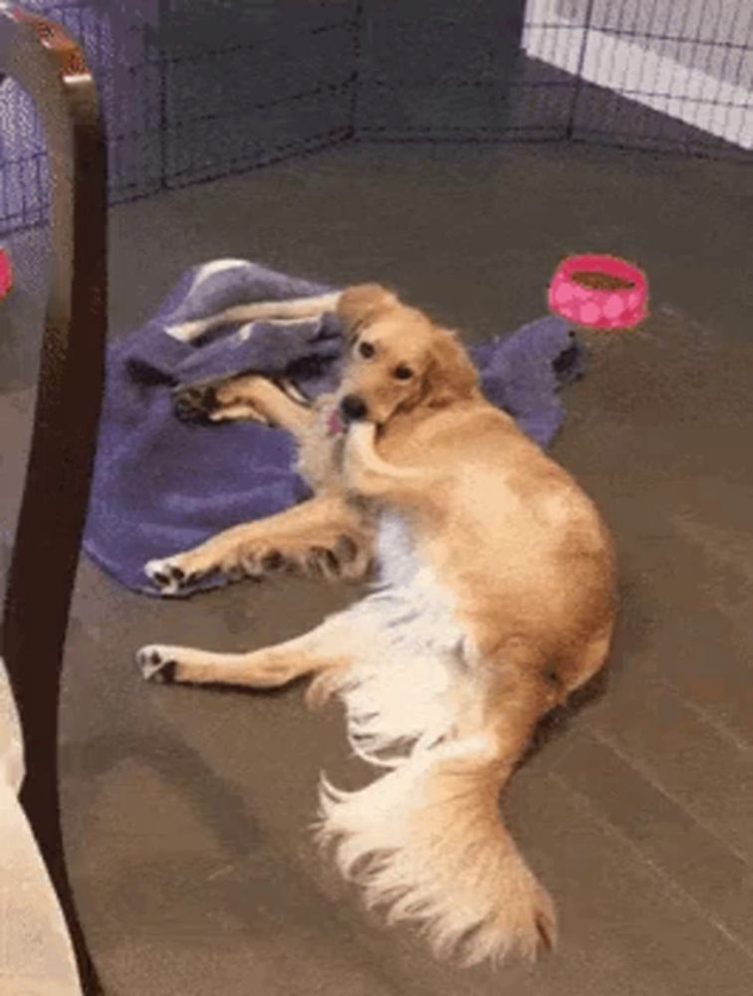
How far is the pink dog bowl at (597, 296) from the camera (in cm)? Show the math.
Edges: (547, 291), (648, 291)
Physical size: about 18.7 cm
Size in pixels = 648 - 547 = 101 px
Focal length: about 1370 px
Depth = focal length * physical size / size in pixels = 1370 * 18.7 / 101 = 253.7 cm
